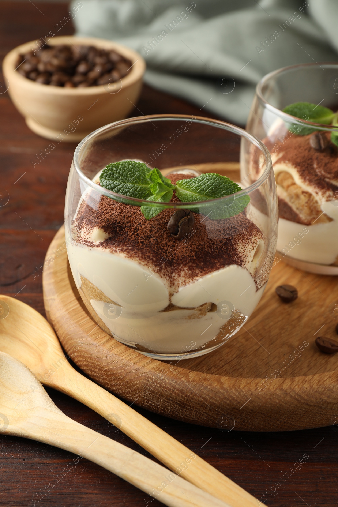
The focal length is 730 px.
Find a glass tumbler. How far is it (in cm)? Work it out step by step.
Location: (160, 263)
Edge pixels: (170, 358), (172, 115)
Span in the image = sqrt((172 - 170)^2 + (358 - 115)^2) = 243 px
Actual span: about 8.7 cm
Depth = focal length * actual span / span in the image = 730 * 8.7 / 243 = 26.1 cm
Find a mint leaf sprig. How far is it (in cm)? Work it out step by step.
Location: (164, 189)
Edge pixels: (100, 176), (248, 202)
Span in the image = sqrt((248 - 100)^2 + (202 - 176)^2) = 150 px
Actual span: about 5.4 cm
Depth = focal length * actual span / span in the image = 730 * 5.4 / 150 = 26.3 cm
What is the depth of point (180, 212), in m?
0.243
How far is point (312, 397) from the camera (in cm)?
26.5
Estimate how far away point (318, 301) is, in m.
0.327
